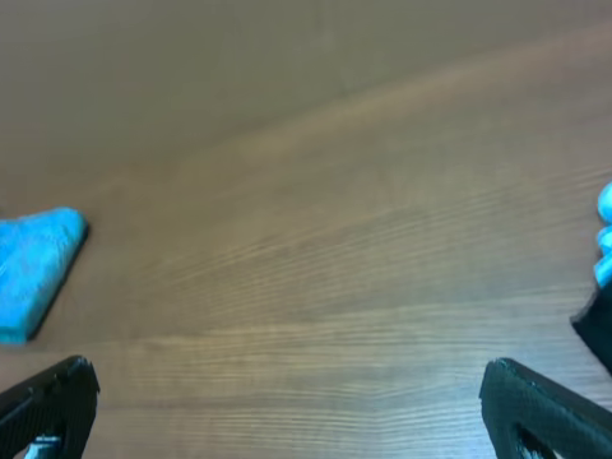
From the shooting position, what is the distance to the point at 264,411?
0.374 meters

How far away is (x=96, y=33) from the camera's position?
22.85 inches

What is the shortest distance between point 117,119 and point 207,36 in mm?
237

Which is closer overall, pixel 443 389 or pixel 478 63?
pixel 443 389

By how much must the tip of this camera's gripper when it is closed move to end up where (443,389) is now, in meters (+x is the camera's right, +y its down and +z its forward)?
(0.111, 0.091, 0.233)

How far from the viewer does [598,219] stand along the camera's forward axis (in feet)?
1.198

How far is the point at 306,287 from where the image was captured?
442 millimetres

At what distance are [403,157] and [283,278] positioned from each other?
20.7cm

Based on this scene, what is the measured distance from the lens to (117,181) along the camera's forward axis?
2.542 ft

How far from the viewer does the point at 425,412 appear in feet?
1.058

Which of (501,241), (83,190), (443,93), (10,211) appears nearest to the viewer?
(501,241)

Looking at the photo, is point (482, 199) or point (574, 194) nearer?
point (574, 194)

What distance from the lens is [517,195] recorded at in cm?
41.2

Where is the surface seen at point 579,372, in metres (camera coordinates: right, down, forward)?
(0.194, 0.102, 0.300)

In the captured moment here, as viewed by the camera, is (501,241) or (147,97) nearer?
(501,241)

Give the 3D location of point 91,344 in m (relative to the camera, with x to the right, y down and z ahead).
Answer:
(-0.276, 0.148, 0.518)

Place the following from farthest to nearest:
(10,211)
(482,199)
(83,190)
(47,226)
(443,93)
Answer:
(10,211)
(83,190)
(47,226)
(443,93)
(482,199)

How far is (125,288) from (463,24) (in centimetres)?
57.3

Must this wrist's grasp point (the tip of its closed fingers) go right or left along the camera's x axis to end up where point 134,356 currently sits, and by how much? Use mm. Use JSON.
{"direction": "left", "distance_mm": 197}

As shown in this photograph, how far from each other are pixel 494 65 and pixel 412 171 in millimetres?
200

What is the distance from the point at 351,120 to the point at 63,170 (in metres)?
0.592

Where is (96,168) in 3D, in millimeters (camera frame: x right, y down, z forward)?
(-416, -120, 799)

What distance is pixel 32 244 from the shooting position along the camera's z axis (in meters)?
0.643

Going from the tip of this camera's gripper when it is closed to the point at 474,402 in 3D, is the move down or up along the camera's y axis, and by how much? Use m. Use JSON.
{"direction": "down", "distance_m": 0.095}

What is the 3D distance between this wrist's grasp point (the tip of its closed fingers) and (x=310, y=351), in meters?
0.310

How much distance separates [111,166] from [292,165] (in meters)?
0.414

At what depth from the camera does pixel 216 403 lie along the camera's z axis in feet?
1.301
